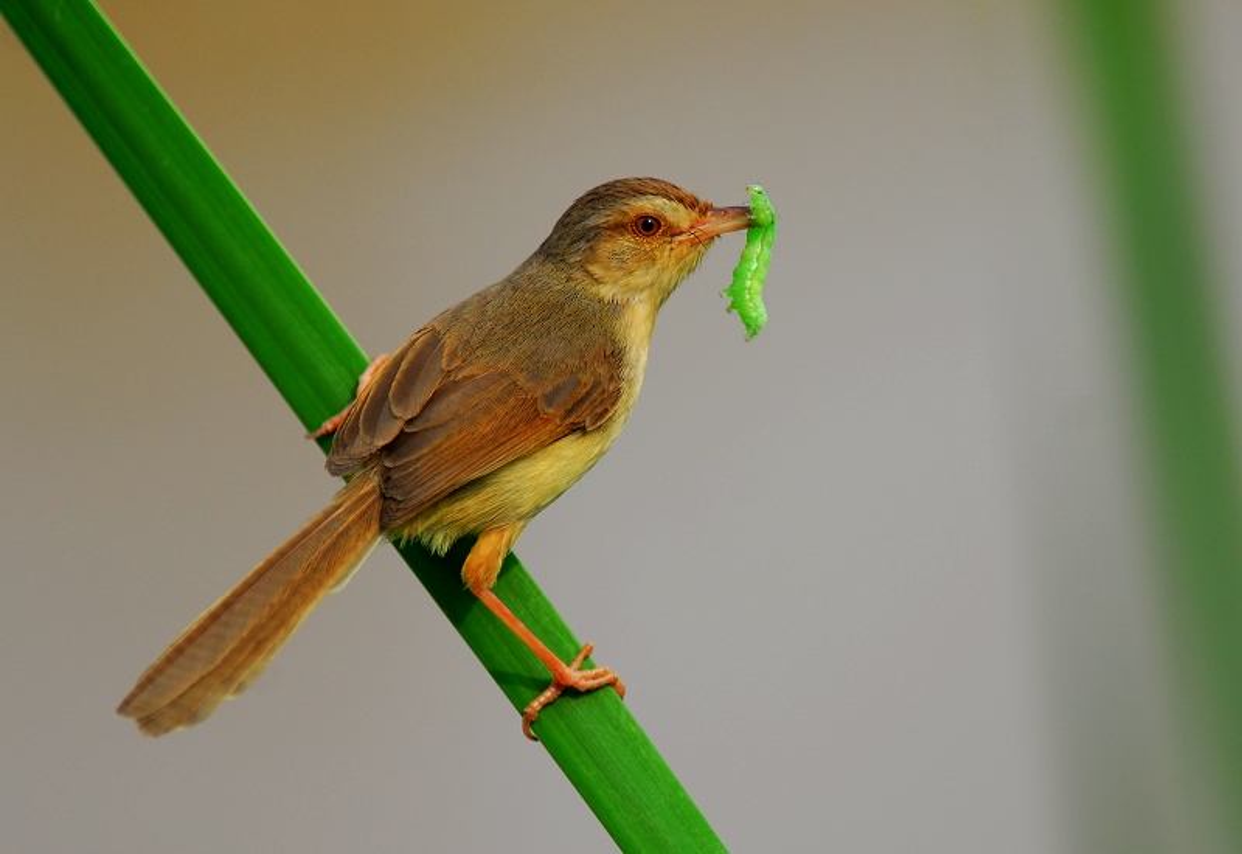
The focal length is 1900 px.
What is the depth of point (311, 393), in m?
0.269
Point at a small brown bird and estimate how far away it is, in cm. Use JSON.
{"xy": [468, 435], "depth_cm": 28.6}
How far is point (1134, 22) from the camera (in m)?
0.192
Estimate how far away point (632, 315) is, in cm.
32.3
